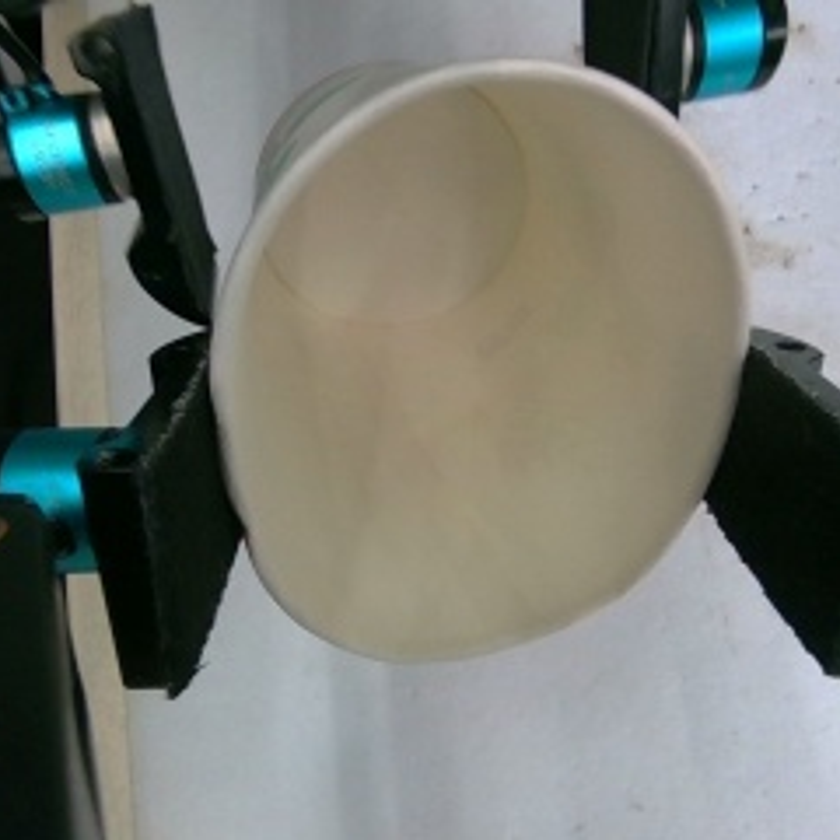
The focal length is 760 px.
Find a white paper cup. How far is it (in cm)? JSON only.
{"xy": [481, 341], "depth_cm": 14.0}
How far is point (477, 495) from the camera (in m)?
0.118
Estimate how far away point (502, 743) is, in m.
0.173
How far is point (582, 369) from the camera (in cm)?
11.8
